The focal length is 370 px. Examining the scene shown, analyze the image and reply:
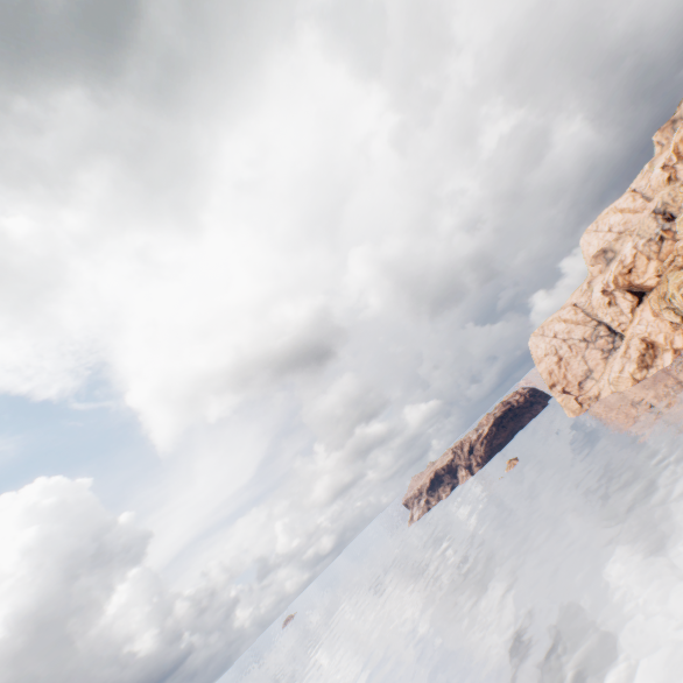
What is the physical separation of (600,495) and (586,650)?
108 ft

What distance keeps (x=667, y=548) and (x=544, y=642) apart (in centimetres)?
1919

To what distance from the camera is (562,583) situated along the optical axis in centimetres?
5506

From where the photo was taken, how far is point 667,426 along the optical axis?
69762mm

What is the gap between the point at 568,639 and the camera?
44997 mm

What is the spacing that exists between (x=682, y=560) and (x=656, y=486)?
18.0 m

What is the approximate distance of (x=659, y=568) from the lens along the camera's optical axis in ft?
142

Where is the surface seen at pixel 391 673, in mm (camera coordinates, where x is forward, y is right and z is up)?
(74499, 10047, -68199)

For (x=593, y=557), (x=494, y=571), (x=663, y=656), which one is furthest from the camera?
(x=494, y=571)

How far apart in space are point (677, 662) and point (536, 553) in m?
37.9

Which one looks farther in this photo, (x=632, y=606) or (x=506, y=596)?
(x=506, y=596)

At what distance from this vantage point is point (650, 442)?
69.3 metres

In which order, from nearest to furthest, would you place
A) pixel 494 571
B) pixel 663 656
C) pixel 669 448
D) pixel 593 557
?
pixel 663 656 → pixel 593 557 → pixel 669 448 → pixel 494 571

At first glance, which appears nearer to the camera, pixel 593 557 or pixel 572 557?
pixel 593 557

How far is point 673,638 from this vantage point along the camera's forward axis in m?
35.0

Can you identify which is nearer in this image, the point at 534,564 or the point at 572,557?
the point at 572,557

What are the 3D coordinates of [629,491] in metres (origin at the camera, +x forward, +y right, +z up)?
(61.44, 47.03, -24.74)

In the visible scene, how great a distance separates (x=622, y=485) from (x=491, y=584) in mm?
30633

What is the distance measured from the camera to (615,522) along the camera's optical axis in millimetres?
57195

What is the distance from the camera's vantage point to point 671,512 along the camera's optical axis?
162 ft

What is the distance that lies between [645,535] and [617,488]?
17087mm

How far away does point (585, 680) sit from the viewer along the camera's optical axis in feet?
126

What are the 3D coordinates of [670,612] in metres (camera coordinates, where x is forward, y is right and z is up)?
(37.40, 32.94, -27.32)
